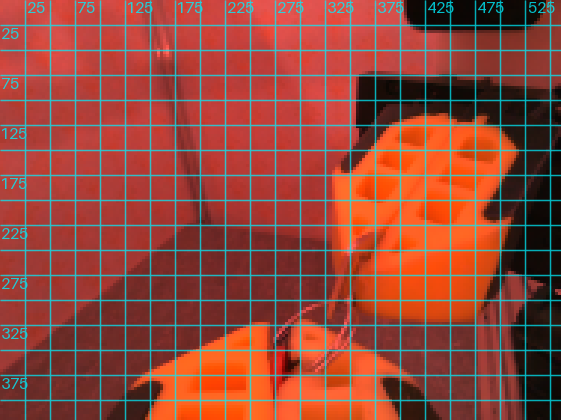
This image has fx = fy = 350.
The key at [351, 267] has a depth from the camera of 3.3 inches.
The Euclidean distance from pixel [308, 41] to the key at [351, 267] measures 27.3 inches.
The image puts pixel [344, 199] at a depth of 3.9 inches.
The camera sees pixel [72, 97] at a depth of 25.4 inches.
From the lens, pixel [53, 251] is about 25.3 inches away.
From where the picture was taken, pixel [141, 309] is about 26.2 inches away.
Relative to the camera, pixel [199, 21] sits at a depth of 29.7 inches.
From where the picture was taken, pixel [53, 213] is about 25.0 inches away.
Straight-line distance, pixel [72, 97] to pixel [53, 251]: 11.5 inches.
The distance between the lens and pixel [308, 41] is 26.9 inches.
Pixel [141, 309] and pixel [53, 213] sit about 9.6 inches from each other.
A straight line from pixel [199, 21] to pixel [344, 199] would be 31.5 inches long.
